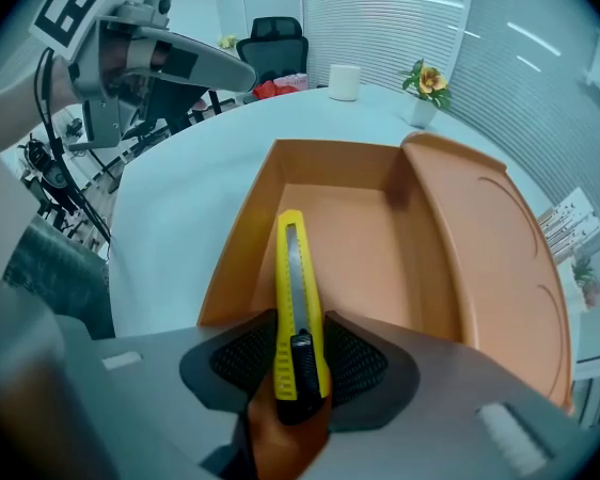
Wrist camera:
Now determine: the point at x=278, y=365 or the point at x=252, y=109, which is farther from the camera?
The point at x=252, y=109.
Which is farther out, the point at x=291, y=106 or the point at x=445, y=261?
The point at x=291, y=106.
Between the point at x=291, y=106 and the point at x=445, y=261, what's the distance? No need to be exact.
~44cm.
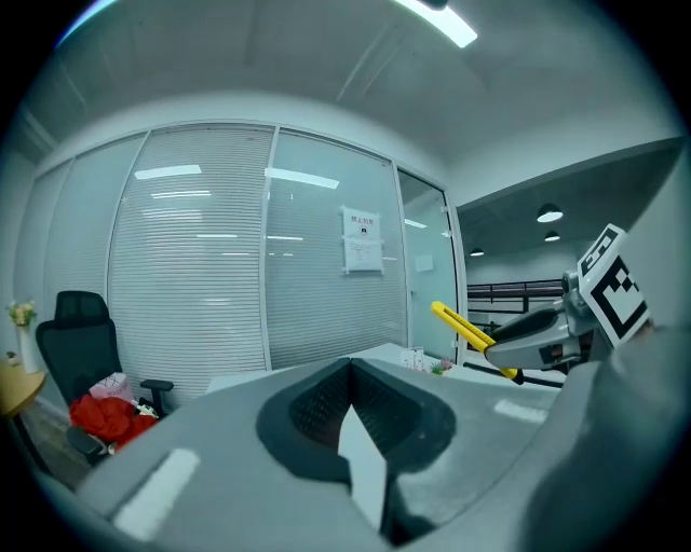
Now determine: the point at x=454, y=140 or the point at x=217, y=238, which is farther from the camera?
The point at x=454, y=140.
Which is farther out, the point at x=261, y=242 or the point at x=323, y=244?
The point at x=323, y=244.
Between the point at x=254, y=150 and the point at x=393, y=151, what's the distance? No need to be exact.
~131cm.
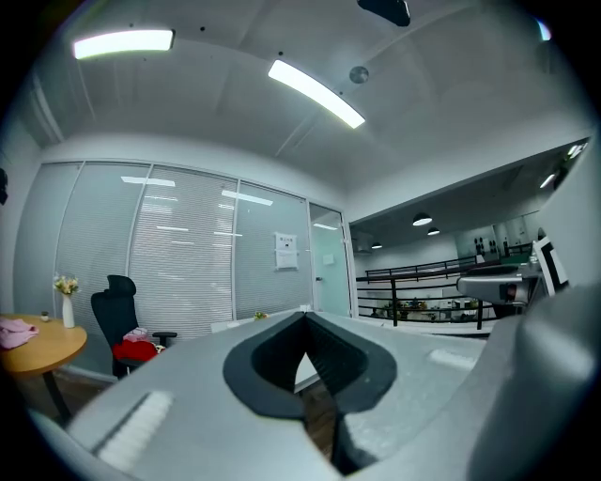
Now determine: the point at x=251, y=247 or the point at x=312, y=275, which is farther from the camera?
The point at x=312, y=275.
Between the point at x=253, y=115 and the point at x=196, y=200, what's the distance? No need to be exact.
~163cm.
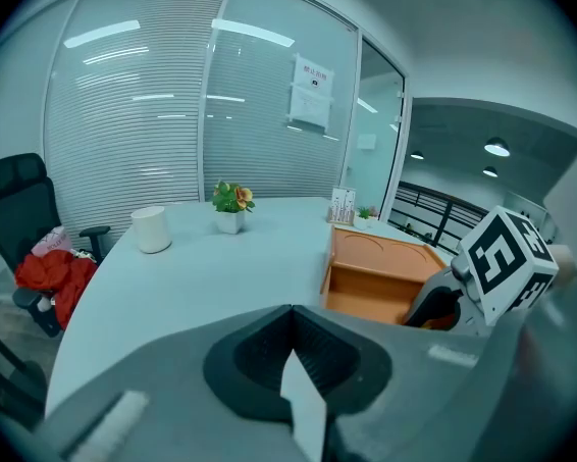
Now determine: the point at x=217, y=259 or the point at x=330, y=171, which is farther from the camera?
The point at x=330, y=171.
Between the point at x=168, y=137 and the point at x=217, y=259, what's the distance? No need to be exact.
~79cm.
